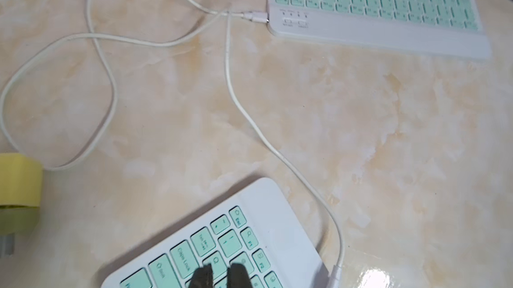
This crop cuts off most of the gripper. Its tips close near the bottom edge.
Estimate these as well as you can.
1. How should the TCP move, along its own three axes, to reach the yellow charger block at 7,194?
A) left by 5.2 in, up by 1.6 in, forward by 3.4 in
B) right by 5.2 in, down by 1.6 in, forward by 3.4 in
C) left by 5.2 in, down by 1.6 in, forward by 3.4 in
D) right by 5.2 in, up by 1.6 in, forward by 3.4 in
C)
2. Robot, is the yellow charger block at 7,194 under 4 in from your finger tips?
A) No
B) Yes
A)
